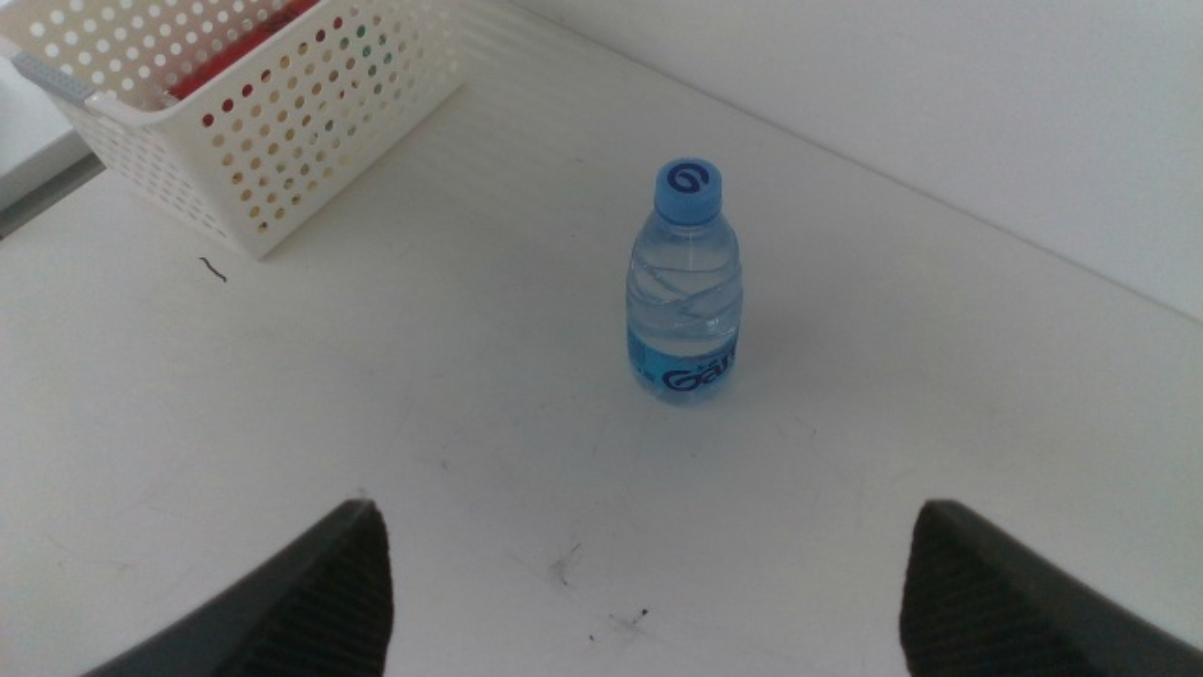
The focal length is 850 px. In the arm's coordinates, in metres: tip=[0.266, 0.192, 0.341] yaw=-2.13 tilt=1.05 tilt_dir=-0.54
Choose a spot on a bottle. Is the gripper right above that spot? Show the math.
Bottle: pixel (683, 275)
Spot straight below the gripper: below the image
Error right in the image ≈ 0.028 m
Error up in the image ≈ 0.248 m
Image right, in the arm's axes = (cos(yaw), sin(yaw)) = (cos(-2.13), sin(-2.13)) = (-0.531, -0.848)
Image up, in the arm's axes = (-sin(yaw), cos(yaw)) = (0.848, -0.531)
Move = error right × image right + error up × image up = 0.028 × (-0.531, -0.848) + 0.248 × (0.848, -0.531) = (0.195, -0.155) m
Target = tip + move = (0.266, 0.192) + (0.195, -0.155) = (0.461, 0.037) m
Length of the move = √(0.195² + (-0.155)²) = 0.249 m
Lined up (within 0.02 m)? 0.249 ≥ 0.02, so no
